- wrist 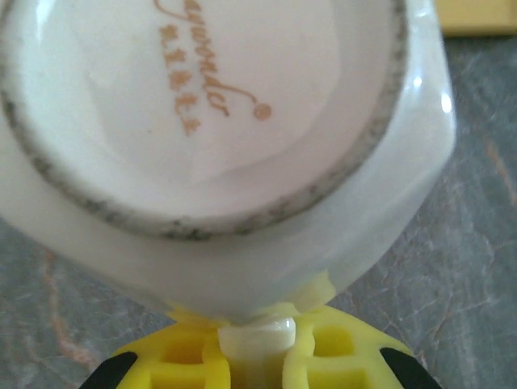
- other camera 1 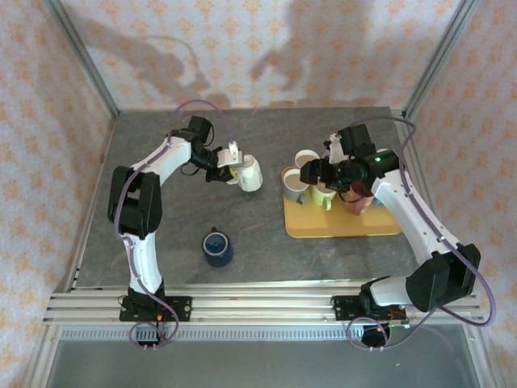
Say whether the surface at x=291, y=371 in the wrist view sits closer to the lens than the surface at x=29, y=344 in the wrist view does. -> Yes
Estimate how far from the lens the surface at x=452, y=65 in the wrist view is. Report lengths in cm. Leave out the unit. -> 19.9
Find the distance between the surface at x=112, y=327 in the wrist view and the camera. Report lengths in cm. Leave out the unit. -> 17.2
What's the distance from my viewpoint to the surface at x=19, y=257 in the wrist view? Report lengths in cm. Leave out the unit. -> 18.3
